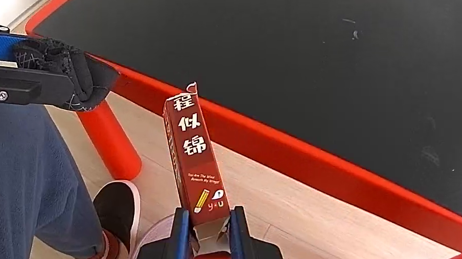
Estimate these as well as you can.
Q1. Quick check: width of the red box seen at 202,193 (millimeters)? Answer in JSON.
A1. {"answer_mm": 19}

